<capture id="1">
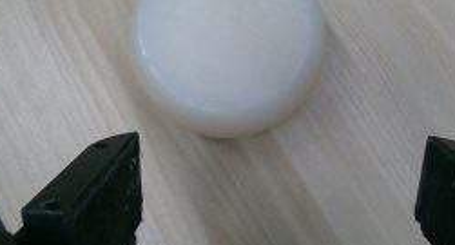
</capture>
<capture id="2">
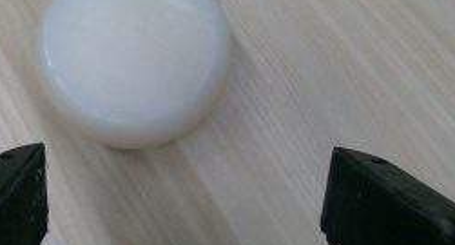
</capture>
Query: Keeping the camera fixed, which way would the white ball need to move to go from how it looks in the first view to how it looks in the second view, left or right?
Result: Left
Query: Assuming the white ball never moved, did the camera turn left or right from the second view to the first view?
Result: Left
